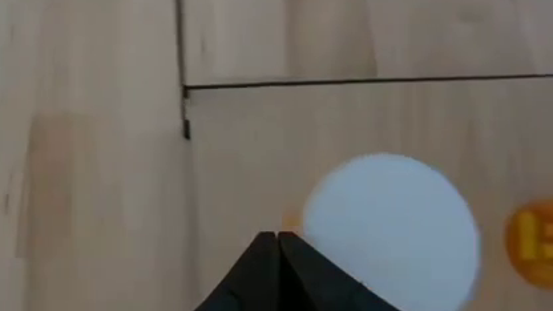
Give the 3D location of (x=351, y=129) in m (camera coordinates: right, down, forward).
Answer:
(0.032, -0.011, 0.191)

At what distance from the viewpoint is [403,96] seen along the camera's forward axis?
201mm

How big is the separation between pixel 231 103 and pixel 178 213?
0.065 metres

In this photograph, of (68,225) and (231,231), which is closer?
(231,231)

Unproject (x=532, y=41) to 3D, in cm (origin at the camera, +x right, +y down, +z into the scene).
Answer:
(15.7, -7.0, 28.2)

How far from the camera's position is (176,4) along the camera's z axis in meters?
0.245

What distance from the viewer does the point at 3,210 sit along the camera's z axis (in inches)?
7.73

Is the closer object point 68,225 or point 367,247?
point 367,247

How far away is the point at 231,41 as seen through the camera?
0.801ft

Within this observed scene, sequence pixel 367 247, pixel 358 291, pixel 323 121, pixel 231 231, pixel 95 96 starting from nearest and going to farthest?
1. pixel 358 291
2. pixel 367 247
3. pixel 231 231
4. pixel 323 121
5. pixel 95 96

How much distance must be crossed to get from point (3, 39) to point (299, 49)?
161 mm

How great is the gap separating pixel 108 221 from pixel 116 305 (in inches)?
1.59

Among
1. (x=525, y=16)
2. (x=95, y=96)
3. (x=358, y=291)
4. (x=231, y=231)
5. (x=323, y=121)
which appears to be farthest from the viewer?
(x=525, y=16)

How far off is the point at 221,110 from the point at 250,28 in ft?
0.279

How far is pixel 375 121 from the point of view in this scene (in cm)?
19.4

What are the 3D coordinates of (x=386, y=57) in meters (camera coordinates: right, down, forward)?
(0.063, -0.056, 0.259)

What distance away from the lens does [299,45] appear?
25.1 cm

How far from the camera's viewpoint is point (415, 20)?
0.271 metres

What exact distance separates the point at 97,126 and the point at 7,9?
3.32 inches

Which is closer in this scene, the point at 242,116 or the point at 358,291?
the point at 358,291

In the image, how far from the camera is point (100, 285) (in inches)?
7.67

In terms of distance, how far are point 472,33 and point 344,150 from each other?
14.5 cm

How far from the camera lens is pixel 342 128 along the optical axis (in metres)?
0.190
